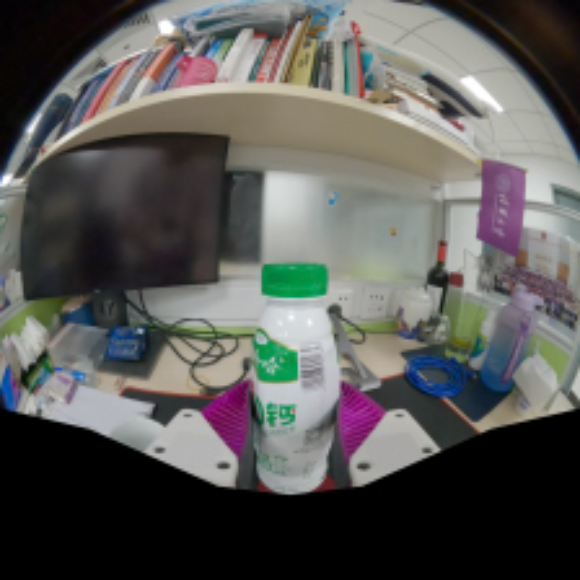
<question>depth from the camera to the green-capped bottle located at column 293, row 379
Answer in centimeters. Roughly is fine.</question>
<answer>10 centimeters, roughly.</answer>
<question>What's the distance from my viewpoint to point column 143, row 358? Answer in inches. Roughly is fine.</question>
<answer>16 inches or so.</answer>
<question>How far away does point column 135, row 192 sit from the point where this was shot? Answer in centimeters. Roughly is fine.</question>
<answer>The camera is 33 centimeters from point column 135, row 192.</answer>
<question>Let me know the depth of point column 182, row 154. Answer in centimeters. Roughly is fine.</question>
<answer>It's about 35 centimeters away.</answer>
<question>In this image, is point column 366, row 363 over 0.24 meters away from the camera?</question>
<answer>Yes</answer>
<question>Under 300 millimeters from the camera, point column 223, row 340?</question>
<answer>No</answer>
